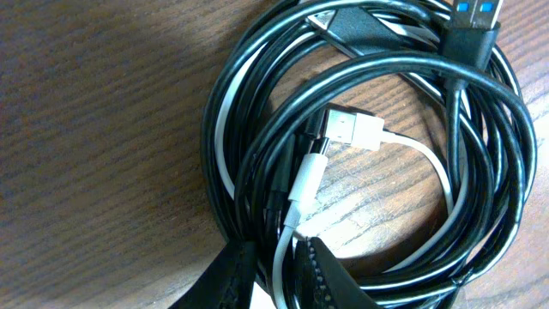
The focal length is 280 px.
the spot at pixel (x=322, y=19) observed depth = 9.3 cm
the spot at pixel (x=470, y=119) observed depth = 11.2 cm
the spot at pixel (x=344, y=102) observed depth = 11.7 cm
